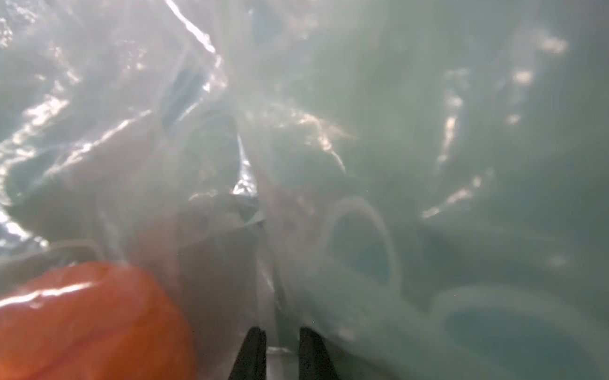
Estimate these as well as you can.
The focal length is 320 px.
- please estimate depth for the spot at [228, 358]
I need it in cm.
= 10.5
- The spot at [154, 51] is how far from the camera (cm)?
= 8.1
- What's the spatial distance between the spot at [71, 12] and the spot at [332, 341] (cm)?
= 12.5
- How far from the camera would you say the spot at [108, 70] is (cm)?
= 8.4
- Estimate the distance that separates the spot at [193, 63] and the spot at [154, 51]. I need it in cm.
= 1.3
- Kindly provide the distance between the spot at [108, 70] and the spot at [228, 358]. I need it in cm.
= 9.2
